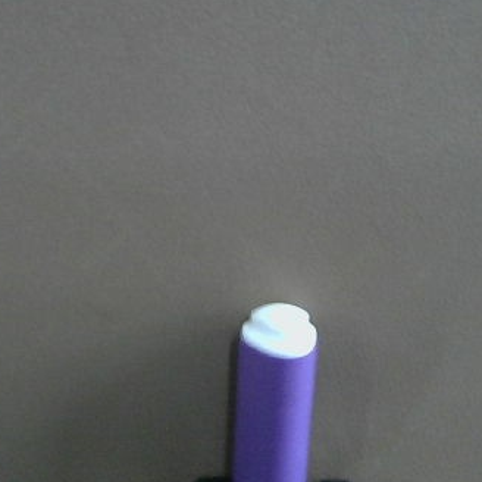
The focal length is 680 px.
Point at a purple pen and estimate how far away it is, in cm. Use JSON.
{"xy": [274, 419], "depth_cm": 13.7}
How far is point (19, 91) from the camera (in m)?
0.137
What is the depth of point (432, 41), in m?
0.138
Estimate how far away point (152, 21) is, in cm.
13.5
